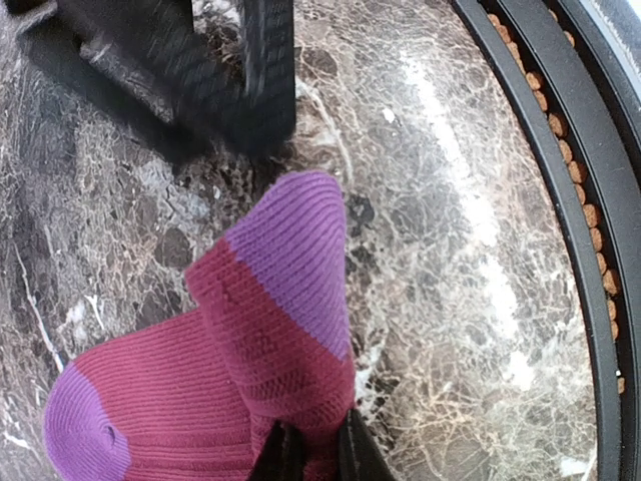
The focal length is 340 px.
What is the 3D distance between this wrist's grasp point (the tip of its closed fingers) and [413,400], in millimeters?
30

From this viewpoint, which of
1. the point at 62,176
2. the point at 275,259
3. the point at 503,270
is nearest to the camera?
the point at 275,259

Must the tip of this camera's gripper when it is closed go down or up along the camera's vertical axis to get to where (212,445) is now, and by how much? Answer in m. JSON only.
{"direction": "down", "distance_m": 0.018}

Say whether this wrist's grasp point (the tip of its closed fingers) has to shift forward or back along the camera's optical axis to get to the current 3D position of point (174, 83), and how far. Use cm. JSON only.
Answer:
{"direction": "back", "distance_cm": 3.9}

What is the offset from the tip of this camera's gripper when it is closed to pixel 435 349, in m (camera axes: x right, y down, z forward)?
(0.035, -0.021, 0.006)

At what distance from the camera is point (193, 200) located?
4.64 inches

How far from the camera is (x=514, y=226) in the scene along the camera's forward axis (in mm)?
94

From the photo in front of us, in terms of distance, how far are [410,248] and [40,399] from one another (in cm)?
20.5

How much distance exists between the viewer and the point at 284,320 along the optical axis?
76mm

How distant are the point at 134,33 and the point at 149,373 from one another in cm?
11.2

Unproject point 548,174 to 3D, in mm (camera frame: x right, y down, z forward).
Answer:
(77, -22, 92)

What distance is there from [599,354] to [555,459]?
0.041 m

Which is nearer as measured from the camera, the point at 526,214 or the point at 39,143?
the point at 526,214

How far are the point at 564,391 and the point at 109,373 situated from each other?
170 millimetres

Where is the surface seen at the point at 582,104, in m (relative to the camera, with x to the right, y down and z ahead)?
(0.096, -0.049, 0.089)

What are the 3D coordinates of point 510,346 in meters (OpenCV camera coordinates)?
(0.062, 0.033, 0.093)

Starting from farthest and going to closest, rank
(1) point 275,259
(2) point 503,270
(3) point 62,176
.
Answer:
(3) point 62,176 → (2) point 503,270 → (1) point 275,259

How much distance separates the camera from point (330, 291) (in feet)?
0.261

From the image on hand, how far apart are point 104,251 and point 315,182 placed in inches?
3.97

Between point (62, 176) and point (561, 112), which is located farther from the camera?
point (62, 176)

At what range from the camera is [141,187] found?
124 millimetres

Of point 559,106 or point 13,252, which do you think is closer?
point 559,106

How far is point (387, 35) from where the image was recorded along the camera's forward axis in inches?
4.16

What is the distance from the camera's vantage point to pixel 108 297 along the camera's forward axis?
0.125 meters

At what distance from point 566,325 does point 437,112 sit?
0.268ft

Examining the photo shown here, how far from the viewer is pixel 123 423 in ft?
0.370

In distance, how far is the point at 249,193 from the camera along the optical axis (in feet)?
0.372
